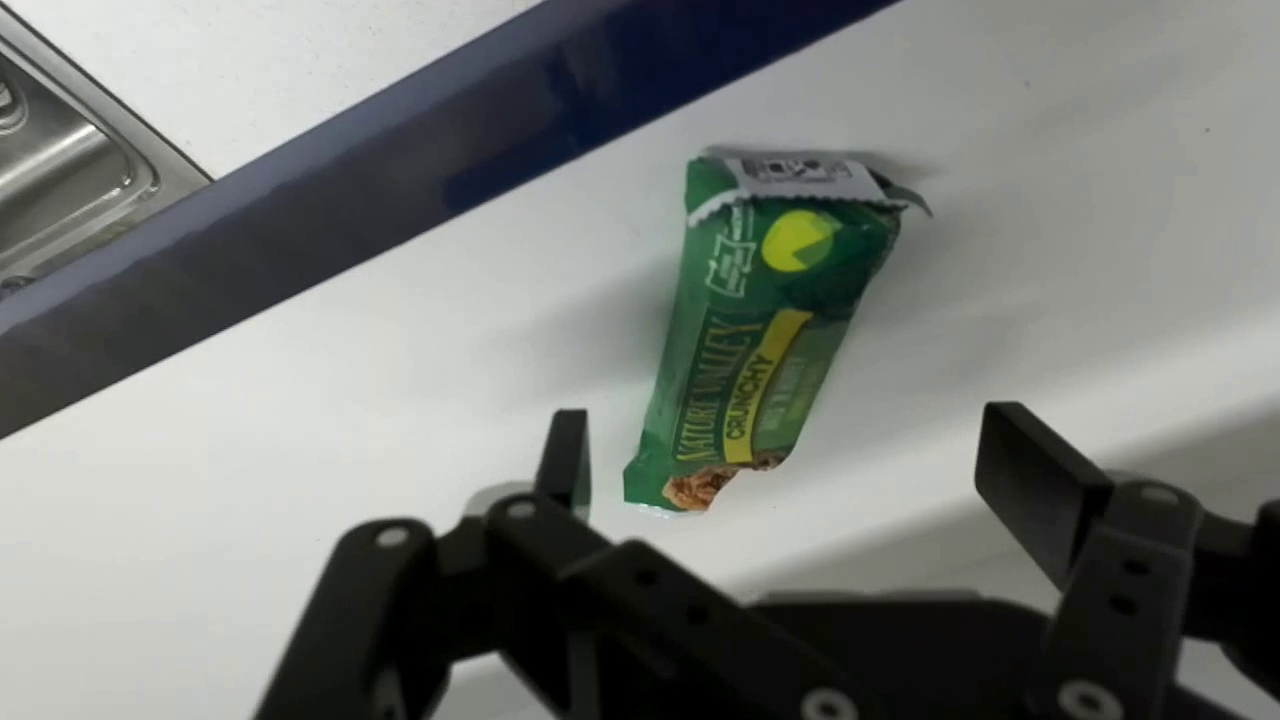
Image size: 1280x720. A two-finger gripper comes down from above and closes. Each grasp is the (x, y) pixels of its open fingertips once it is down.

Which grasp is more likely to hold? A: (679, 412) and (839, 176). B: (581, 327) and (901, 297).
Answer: B

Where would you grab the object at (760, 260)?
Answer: [[619, 368], [839, 358]]

